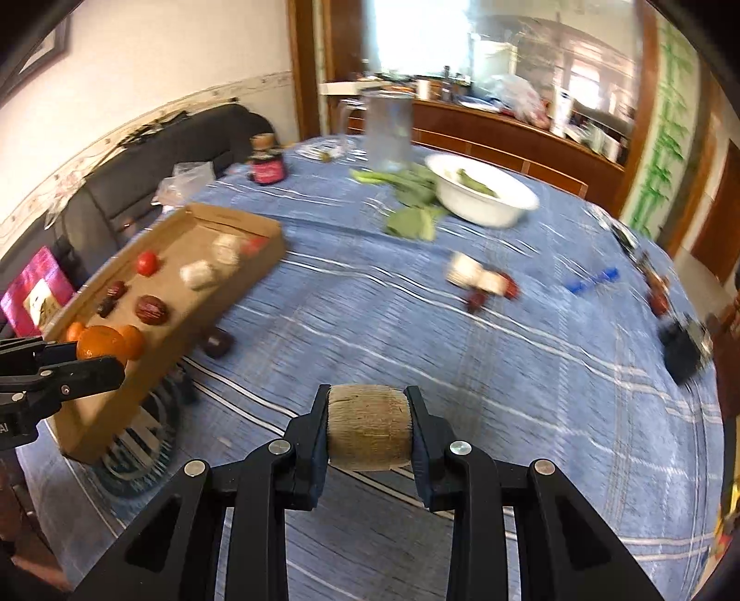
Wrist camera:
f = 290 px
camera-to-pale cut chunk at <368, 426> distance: 9.3 cm
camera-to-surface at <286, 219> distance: 31.4 cm
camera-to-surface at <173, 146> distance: 81.6 cm
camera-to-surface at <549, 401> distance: 17.9 cm
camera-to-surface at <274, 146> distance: 40.1 cm
